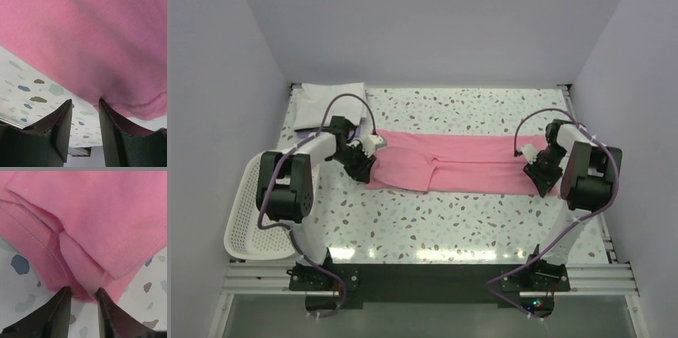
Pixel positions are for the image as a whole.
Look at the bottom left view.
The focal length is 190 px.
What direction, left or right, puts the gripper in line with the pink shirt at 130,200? right
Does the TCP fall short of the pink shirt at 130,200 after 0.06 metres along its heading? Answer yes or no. no
